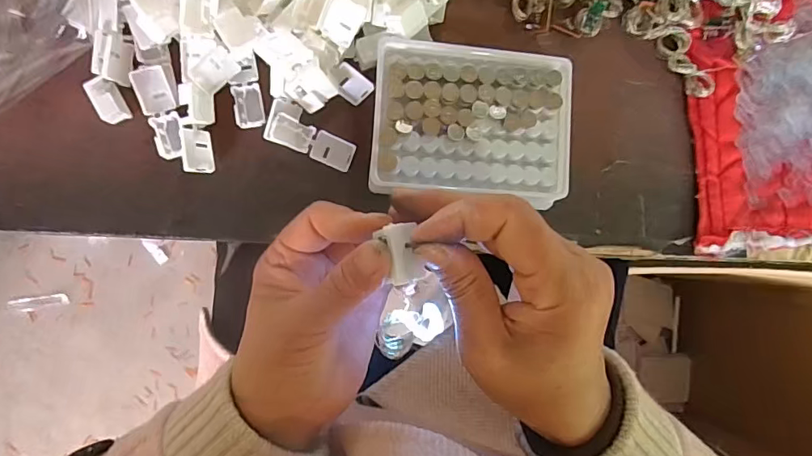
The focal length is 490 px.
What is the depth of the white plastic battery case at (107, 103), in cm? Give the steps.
Endpoints: (94, 77), (119, 123)
Physical size ~ 3.2 cm
Apparent size = sqrt((119 - 94)**2 + (123 - 77)**2) = 52 px
Depth = focal length * physical size / apparent size = 490 * 3.2 / 52 = 30.2 cm
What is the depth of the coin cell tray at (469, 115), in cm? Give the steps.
Endpoints: (373, 125), (570, 125)
Physical size ~ 13.2 cm
Apparent size = 570 - 373 = 197 px
Depth = focal length * physical size / apparent size = 490 * 13.2 / 197 = 32.8 cm
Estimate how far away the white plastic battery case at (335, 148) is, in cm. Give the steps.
Endpoints: (311, 142), (352, 161)
Physical size ~ 3.0 cm
Apparent size = sqrt((352 - 311)**2 + (161 - 142)**2) = 45 px
Depth = focal length * physical size / apparent size = 490 * 3.0 / 45 = 32.7 cm
